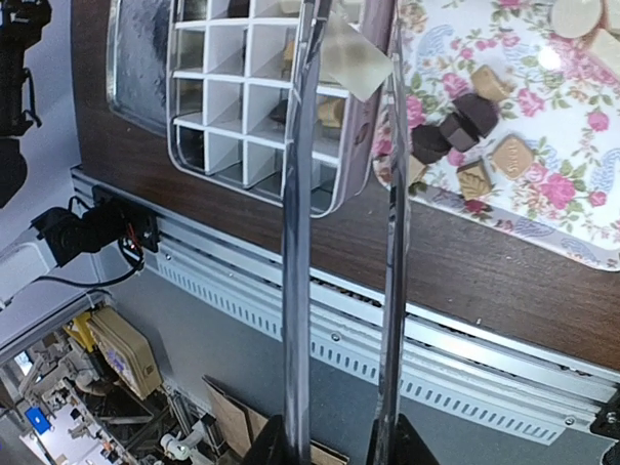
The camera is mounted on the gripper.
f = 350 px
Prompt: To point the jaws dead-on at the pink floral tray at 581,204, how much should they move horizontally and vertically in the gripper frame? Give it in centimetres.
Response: 17.3 cm to the right, then 3.1 cm up

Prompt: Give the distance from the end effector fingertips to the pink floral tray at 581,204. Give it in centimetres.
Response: ~22.0 cm

